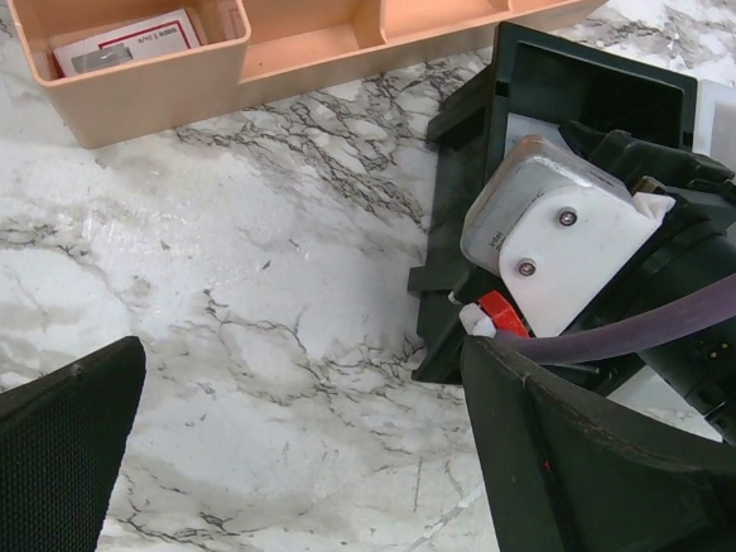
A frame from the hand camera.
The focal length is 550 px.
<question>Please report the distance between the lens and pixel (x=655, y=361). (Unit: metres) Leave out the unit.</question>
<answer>0.225</answer>
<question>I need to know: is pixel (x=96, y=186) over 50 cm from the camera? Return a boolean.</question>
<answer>False</answer>
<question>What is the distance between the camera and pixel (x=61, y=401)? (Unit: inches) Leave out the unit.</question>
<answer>3.8</answer>
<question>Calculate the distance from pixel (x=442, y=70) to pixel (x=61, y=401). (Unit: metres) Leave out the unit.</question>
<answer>0.306</answer>
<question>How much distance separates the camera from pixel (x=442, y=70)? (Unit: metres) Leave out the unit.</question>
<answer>0.343</answer>
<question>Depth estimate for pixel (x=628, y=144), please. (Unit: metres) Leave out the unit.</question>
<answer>0.205</answer>
